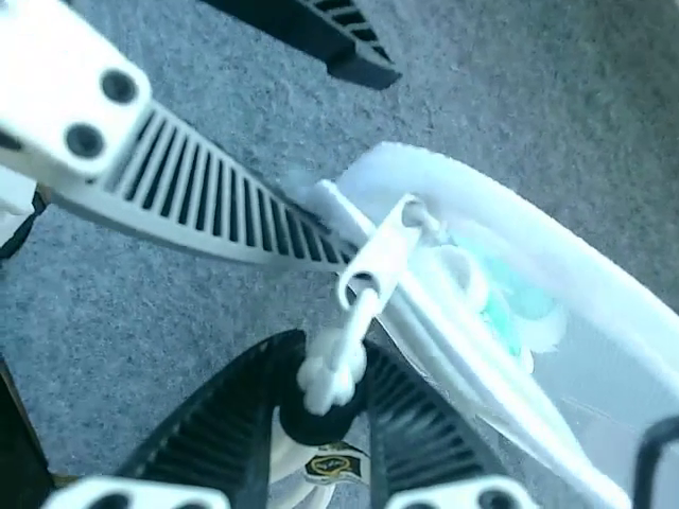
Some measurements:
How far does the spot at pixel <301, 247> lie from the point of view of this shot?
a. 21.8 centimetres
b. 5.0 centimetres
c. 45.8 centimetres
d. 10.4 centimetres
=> d.
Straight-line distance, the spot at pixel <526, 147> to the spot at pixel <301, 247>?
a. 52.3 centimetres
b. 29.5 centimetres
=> b.
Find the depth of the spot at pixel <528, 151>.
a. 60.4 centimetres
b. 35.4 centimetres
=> b.
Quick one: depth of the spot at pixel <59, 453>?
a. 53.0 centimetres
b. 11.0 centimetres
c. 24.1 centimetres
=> c.
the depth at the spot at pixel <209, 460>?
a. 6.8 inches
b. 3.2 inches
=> b.
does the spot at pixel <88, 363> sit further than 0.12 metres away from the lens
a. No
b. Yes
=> b.
